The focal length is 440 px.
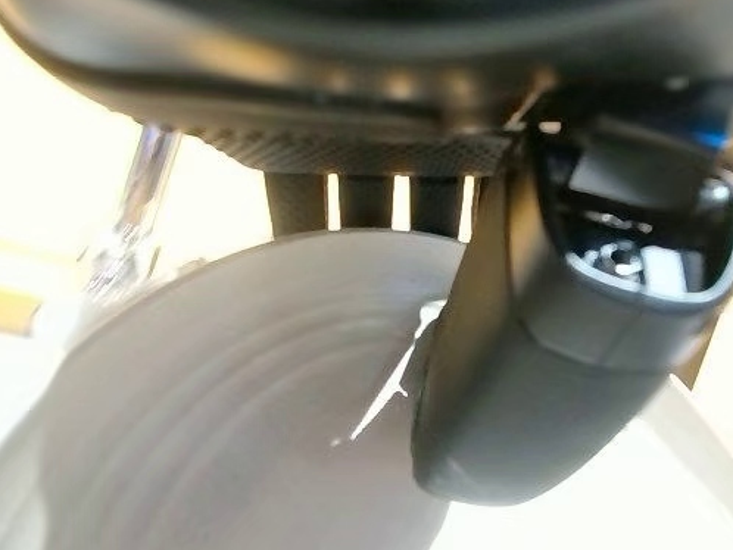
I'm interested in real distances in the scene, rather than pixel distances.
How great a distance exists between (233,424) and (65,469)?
3.2cm

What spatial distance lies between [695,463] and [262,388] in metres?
0.119

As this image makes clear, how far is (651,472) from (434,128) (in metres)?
0.117

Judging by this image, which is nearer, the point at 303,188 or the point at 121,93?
the point at 121,93

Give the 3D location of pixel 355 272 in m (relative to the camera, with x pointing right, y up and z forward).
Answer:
(-0.002, 0.000, 0.108)

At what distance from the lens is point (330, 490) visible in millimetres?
107

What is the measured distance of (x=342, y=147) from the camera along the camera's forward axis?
0.076 meters

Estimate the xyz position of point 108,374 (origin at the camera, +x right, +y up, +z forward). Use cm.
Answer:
(-5.3, -2.1, 10.0)

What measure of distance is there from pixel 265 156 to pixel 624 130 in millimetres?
56

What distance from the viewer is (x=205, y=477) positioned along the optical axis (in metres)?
0.105

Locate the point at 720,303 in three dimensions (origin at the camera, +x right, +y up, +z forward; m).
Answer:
(0.041, -0.003, 0.047)

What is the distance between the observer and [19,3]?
0.051m

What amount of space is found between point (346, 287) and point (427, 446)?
0.044 meters

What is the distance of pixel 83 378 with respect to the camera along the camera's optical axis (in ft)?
0.324

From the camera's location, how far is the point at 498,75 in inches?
2.02

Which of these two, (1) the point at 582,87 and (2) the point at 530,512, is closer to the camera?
(1) the point at 582,87

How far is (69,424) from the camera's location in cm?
9.7

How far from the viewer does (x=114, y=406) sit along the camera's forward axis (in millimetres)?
100

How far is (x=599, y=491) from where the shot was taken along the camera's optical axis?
0.375 feet

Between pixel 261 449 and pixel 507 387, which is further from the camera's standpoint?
pixel 261 449
